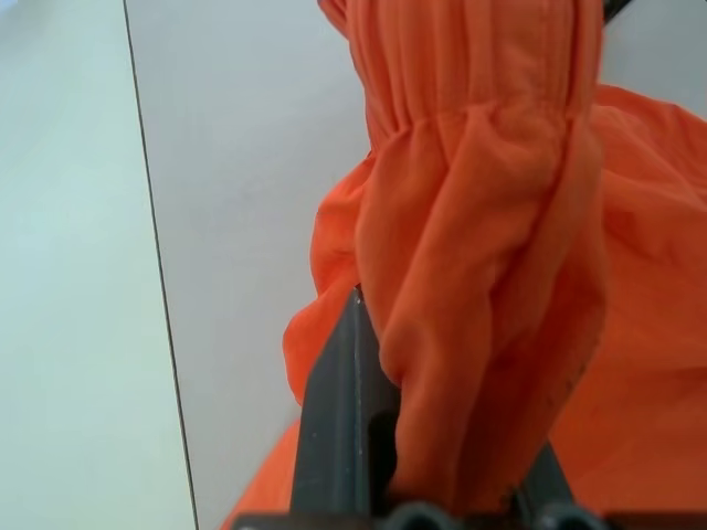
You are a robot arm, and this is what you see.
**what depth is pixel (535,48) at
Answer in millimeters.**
63 mm

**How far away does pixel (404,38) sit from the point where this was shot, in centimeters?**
6.8 cm

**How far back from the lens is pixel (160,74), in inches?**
15.4 in

